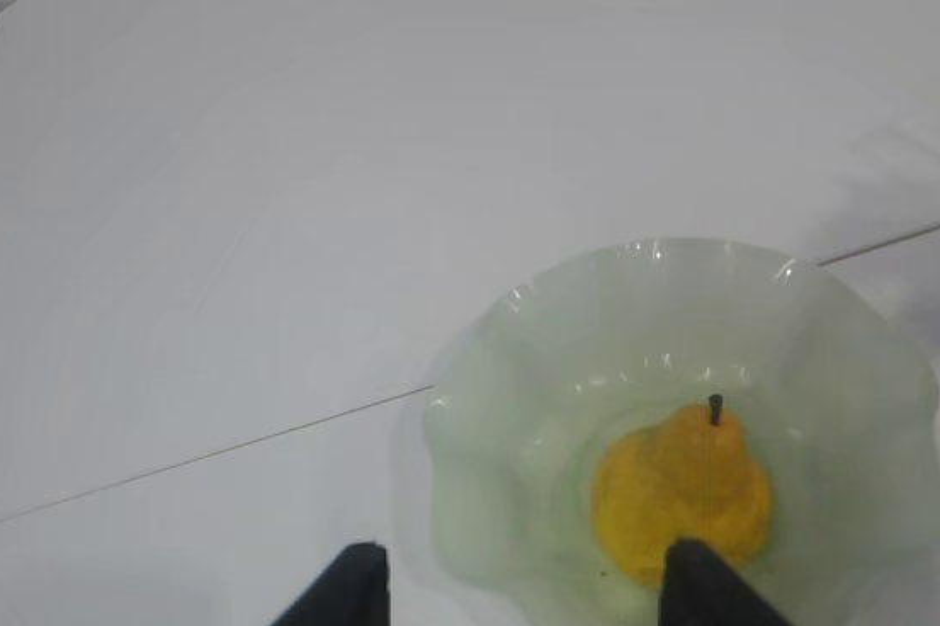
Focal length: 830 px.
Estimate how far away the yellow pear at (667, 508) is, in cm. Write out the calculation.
Actual size ≈ 7.2 cm
Opposite edges: (601, 542), (759, 462)
Size in pixels = √((759 − 601)² + (542 − 462)²) = 177 px
Depth = focal length × actual size ÷ size in pixels = 830 × 7.2 ÷ 177 = 33.8 cm
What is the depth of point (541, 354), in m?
0.425
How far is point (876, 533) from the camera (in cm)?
33.2
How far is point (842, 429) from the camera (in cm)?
38.0
